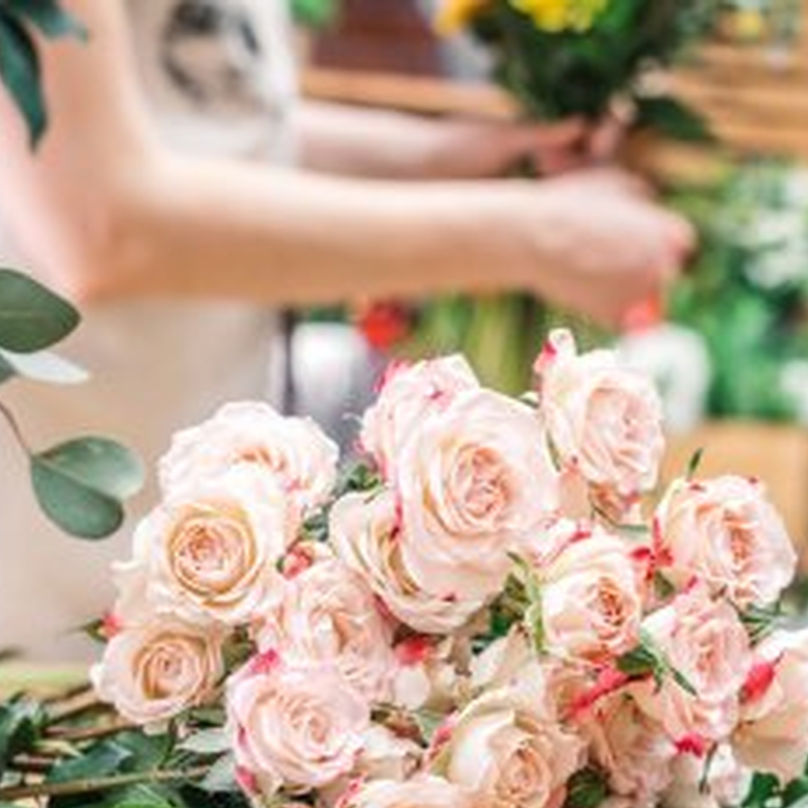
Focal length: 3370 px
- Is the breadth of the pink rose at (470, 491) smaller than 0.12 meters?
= Yes.
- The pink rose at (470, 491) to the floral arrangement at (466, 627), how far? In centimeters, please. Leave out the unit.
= 5.7
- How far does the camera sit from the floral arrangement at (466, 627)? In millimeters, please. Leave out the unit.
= 1187
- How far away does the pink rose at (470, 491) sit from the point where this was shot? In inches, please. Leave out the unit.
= 45.5
